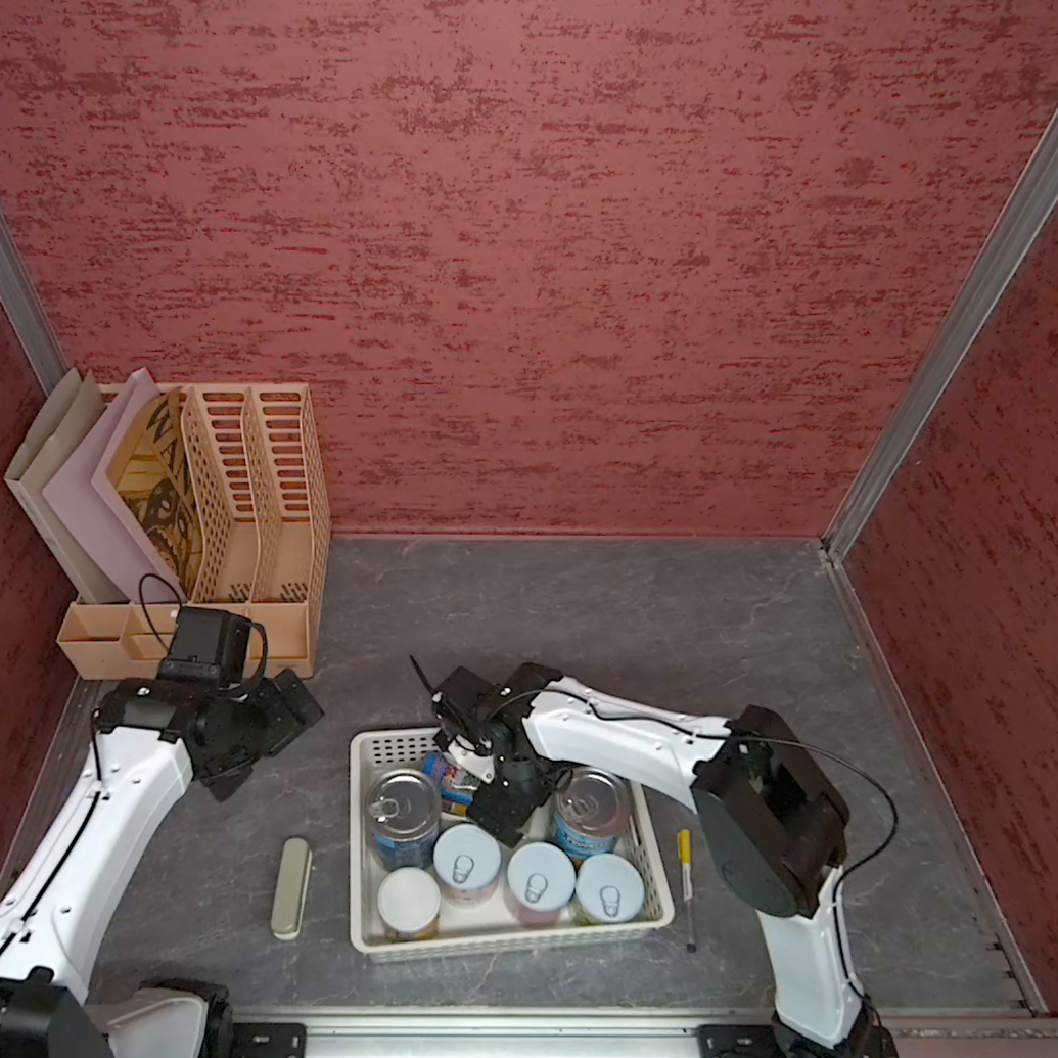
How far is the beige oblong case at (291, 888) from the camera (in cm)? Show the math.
Opposite edges: (291, 835), (291, 940)
Real size ≈ 11.2 cm
Size in the image = 940 - 835 = 105 px
Focal length ≈ 740 px
Depth = focal length · real size / size in the image = 740 · 11.2 / 105 = 78.9 cm
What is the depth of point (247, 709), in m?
0.73
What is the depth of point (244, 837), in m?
0.91
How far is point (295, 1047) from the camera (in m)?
0.76
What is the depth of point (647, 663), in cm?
108.6
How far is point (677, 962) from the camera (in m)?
0.82
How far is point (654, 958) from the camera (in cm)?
82.5
